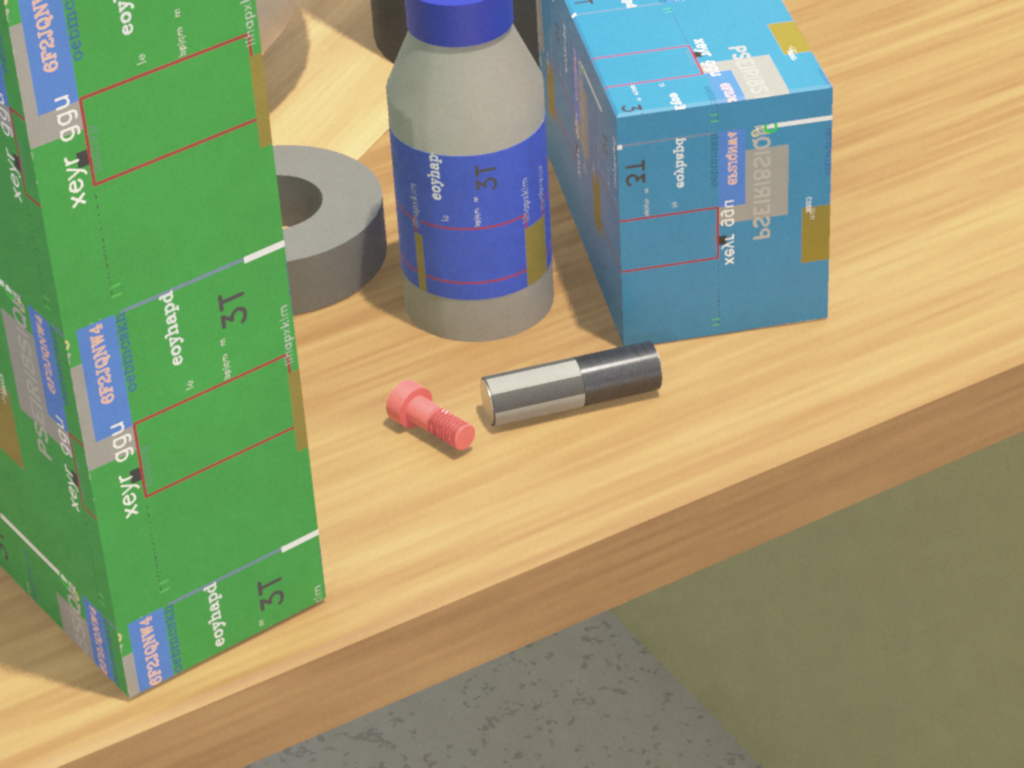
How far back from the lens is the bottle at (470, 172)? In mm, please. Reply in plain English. It's about 759 millimetres away.
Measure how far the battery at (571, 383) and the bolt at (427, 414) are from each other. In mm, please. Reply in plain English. Just about 41 millimetres.
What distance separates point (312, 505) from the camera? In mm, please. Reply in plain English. Depth: 681 millimetres.
